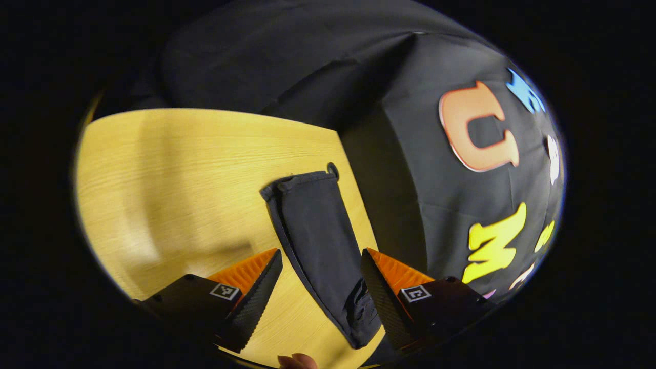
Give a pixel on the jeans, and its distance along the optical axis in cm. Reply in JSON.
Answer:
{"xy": [318, 236], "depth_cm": 29.2}

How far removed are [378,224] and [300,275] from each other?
0.419 m

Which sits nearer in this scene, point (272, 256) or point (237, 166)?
point (272, 256)

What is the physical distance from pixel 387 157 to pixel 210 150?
0.467 meters

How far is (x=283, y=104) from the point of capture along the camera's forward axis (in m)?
0.537

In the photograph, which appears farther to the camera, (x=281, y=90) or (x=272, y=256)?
(x=281, y=90)

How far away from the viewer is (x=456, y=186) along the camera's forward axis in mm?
396

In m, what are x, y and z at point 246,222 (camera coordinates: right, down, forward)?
(-0.105, 0.053, 0.190)

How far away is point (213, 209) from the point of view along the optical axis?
15.7 cm

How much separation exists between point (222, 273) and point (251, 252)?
106 millimetres

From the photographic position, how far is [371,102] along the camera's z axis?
45.1 centimetres

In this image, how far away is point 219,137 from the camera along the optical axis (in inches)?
7.52

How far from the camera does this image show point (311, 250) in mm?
263

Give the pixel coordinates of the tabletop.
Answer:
(179,169)

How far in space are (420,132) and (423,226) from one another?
34.6cm

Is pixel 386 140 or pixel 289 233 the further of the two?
pixel 386 140

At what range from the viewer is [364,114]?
480 millimetres

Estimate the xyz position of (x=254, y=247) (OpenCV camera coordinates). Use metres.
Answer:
(-0.095, 0.090, 0.186)

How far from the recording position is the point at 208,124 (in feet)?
0.576
